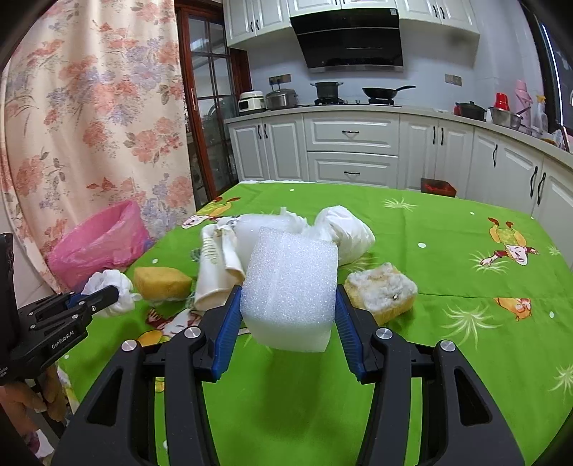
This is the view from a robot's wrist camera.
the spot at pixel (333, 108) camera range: 140 centimetres
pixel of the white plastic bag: (346, 229)
